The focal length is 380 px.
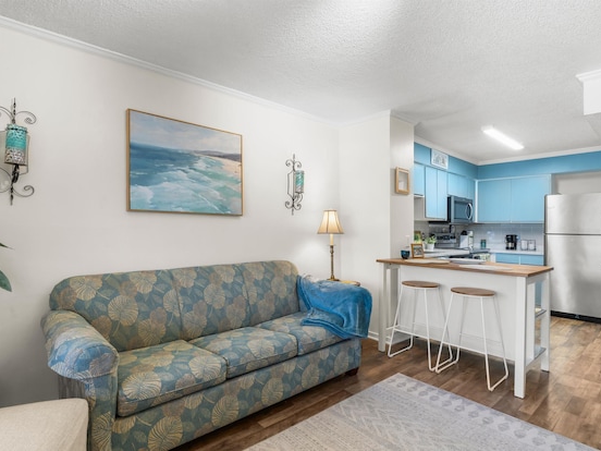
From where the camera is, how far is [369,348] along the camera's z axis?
3931mm

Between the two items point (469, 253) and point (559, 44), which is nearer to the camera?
point (559, 44)

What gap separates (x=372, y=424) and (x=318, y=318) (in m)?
0.85

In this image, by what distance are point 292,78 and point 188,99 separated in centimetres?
89

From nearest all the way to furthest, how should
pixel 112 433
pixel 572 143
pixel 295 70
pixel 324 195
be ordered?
pixel 112 433, pixel 295 70, pixel 324 195, pixel 572 143

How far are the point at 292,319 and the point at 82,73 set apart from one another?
2422 millimetres

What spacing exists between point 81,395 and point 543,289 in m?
3.59

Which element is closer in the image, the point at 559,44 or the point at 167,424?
the point at 167,424

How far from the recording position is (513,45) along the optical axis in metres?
2.66

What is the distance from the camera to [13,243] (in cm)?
237

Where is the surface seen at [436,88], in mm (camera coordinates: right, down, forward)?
(1216, -1228, 3438)

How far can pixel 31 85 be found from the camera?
2451 mm

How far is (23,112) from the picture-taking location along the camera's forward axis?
2422 millimetres

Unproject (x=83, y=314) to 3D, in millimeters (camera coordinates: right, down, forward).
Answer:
(-1385, 565, 2398)

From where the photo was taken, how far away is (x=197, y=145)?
3198 millimetres

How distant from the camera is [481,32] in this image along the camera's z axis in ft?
8.21

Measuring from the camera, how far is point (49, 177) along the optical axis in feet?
8.23

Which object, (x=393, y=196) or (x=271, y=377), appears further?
(x=393, y=196)

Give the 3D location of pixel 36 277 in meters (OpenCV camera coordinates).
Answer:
(-1.72, 0.34, 2.44)

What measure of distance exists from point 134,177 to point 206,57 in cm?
105

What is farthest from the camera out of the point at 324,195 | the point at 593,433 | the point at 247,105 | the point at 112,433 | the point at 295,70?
the point at 324,195

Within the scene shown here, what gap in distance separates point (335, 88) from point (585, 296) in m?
4.31

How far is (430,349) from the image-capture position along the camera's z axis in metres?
3.91
